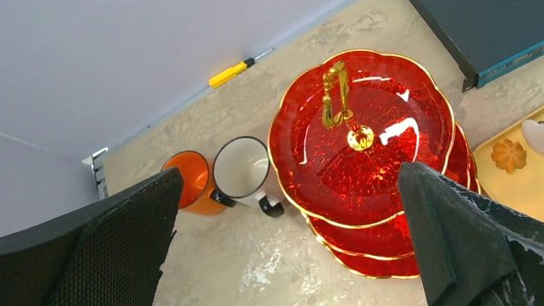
Camera's view: is rightward or leftward the way to push the white mug so it ends up touching the flower-shaped cookie? -> rightward
Switching this landscape shot to portrait by rotating it 90 degrees to the left, is the white mug below or above the flower-shaped cookie? -> below
